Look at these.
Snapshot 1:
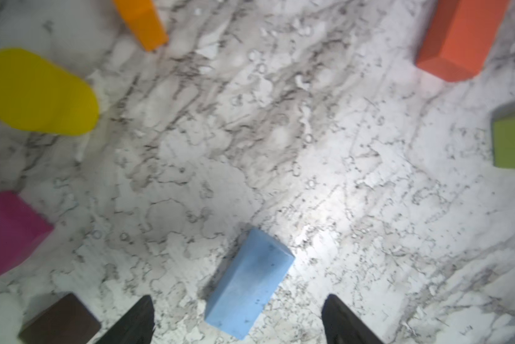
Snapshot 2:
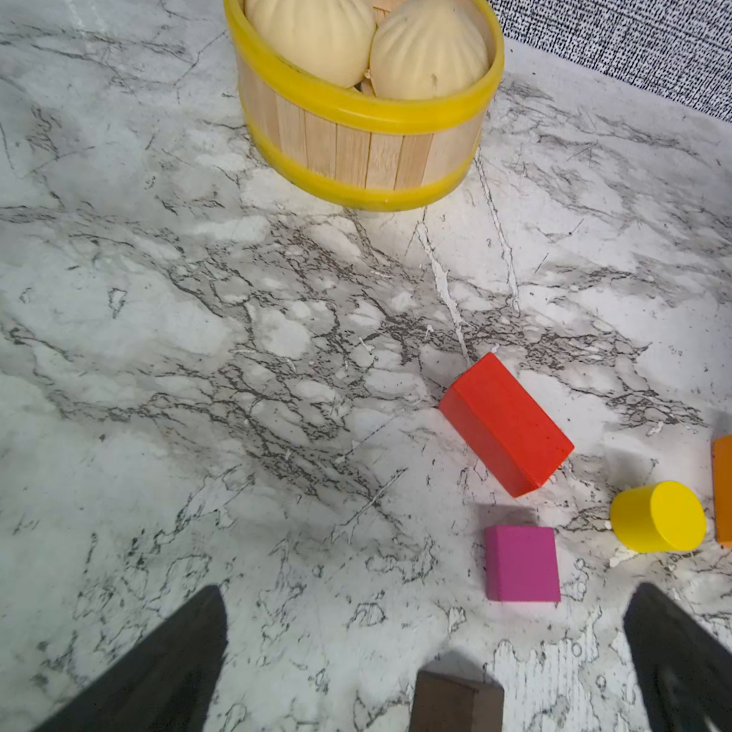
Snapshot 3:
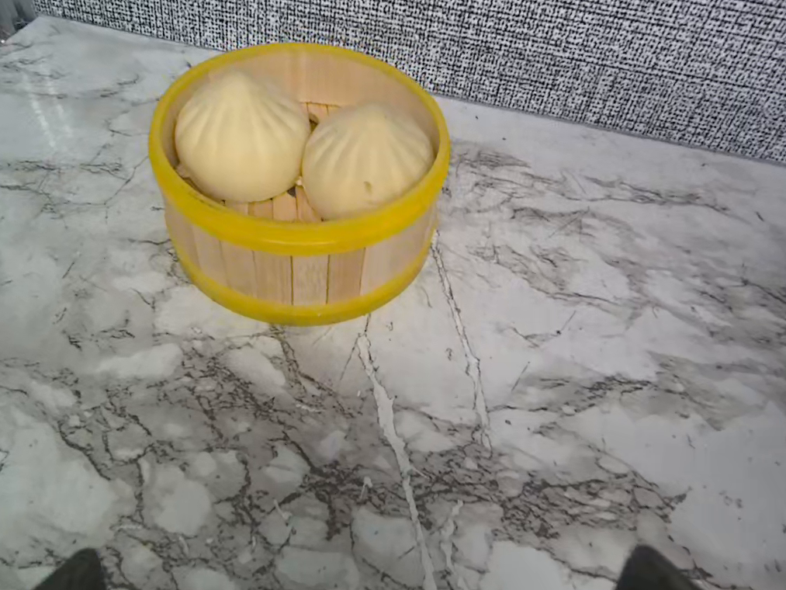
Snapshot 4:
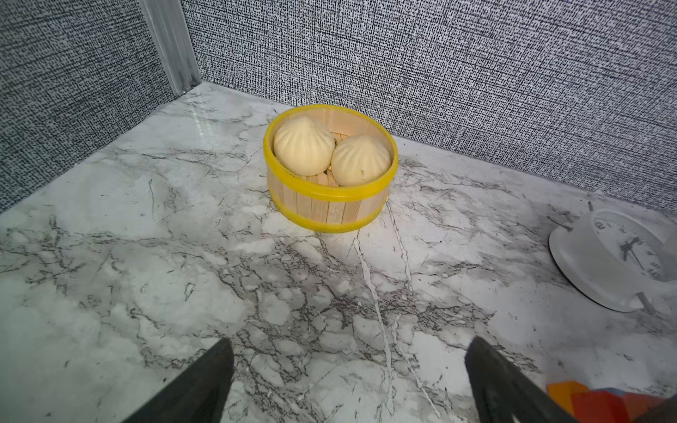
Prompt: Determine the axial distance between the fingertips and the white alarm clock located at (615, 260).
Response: 14.4 cm

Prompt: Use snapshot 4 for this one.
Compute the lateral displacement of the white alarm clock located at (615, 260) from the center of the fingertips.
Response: right 29.2 cm

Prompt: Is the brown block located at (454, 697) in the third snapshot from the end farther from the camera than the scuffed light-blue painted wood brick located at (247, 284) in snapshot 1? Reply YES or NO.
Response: YES

